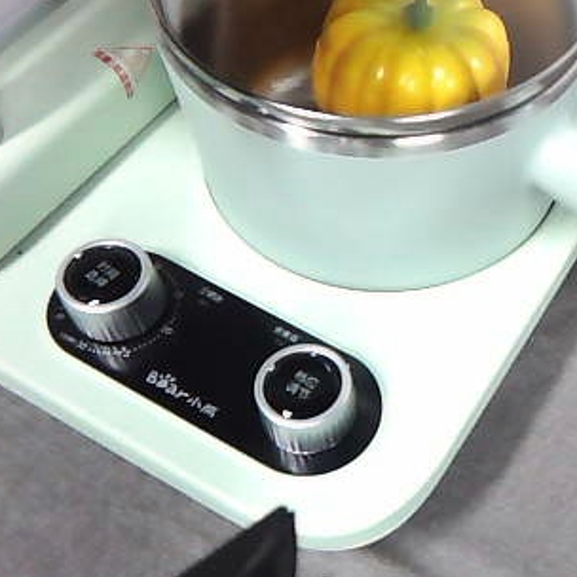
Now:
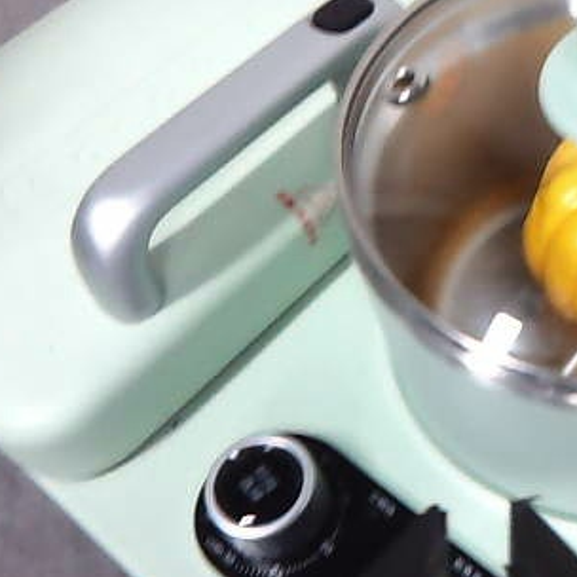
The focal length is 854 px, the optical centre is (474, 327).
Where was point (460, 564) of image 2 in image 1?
[280, 330]
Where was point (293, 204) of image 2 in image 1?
[110, 60]
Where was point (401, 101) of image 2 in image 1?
out of view
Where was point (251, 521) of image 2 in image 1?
[98, 302]
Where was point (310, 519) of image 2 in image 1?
[151, 301]
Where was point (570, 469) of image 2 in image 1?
[357, 228]
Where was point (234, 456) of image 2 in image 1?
[79, 256]
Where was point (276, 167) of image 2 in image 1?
[90, 32]
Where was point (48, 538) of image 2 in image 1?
out of view
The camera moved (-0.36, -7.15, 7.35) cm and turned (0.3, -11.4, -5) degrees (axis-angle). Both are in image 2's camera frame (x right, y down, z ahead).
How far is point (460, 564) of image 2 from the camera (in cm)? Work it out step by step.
Same point in image 1: (280, 330)
Lens distortion: small
Corrected for the turn = (280, 330) rotated by (-0.3, 11.4, 5) degrees = (453, 325)
Disparity in y = 325 − 564 = -239 px
Pixels from centre = 325 − 327 = -2 px
Depth = (focal length × move down − pixels from centre × move ahead) / disparity = (854 × (-7.15) − (-2) × 7.35) / (-239) = (-6106.1 − (-14.7)) / (-239) = -6091.4 / (-239) = 25.5 cm
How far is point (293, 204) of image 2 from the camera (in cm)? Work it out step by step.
Same point in image 1: (110, 60)
Lens distortion: small
Corrected for the turn = (110, 60) rotated by (-0.3, 11.4, 5) degrees = (320, 59)
Disparity in y = 59 − 204 = -145 px
Pixels from centre = 59 − 327 = -268 px
Depth = (focal length × move down − pixels from centre × move ahead) / disparity = (854 × (-7.15) − (-268) × 7.35) / (-145) = (-6106.1 − (-1969.8)) / (-145) = -4136.3 / (-145) = 28.5 cm
